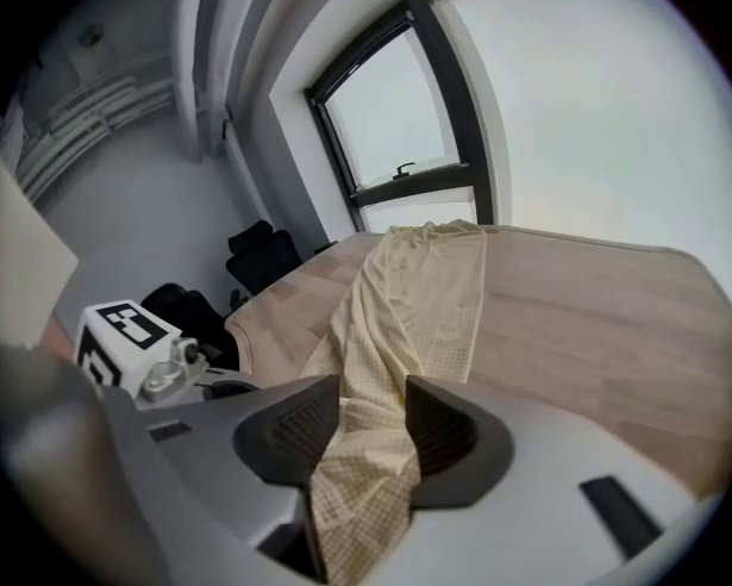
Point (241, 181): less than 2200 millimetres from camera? Yep.
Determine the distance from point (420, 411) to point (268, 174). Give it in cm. 188
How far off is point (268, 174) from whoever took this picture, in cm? 131
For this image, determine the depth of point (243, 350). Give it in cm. 40
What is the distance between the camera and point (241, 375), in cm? 16
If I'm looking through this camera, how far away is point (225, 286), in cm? 174
